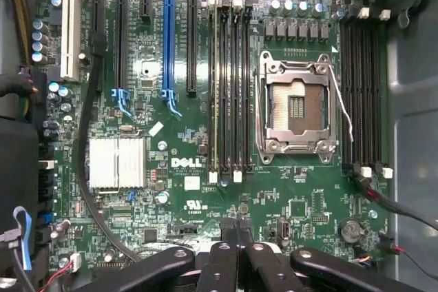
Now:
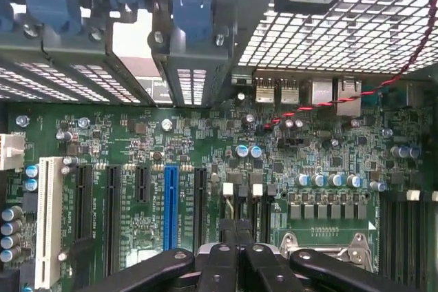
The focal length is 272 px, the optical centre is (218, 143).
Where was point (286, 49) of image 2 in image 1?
out of view
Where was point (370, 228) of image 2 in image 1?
[333, 51]
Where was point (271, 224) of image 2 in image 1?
[251, 44]
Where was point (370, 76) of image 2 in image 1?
out of view
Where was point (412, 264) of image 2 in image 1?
[368, 80]
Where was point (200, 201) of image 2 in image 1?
[192, 17]
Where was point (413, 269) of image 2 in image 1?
[369, 84]
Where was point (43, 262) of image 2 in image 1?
[67, 56]
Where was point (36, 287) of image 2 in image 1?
[61, 77]
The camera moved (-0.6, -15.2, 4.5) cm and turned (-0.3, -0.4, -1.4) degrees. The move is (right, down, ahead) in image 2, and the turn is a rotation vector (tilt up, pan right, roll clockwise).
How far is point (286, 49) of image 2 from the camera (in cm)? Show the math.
Match in image 1: out of view, so can't triangulate
Depth ≈ 13.8 cm
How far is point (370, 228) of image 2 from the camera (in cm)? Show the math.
Match in image 1: (333, 51)
Lens distortion: small
Without the rotation = (333, 51) rotated by (0.3, 0.4, 1.4) degrees = (338, 52)
Parallax in y = 52 - 228 = -176 px
Pixels from centre = 52 - 143 = -91 px
Depth = (focal length · move down - pixels from centre · move ahead) / parallax = (272 · (-15.2) - (-91) · 4.5) / (-176) = (-4134.4 - (-409.5)) / (-176) = -3724.9 / (-176) = 21.2 cm
